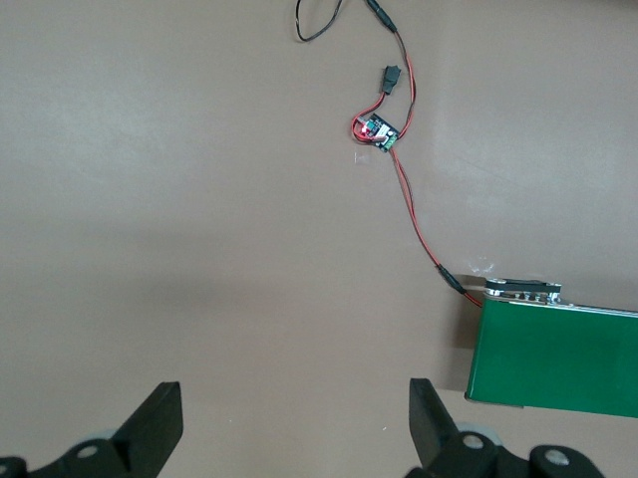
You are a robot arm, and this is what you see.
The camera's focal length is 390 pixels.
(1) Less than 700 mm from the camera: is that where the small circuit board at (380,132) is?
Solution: Yes.
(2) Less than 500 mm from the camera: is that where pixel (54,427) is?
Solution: No.
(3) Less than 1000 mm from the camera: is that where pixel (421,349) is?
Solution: Yes.
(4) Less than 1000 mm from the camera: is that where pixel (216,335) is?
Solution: Yes.
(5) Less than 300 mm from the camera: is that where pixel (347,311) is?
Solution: No.
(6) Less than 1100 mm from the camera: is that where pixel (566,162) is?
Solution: Yes.
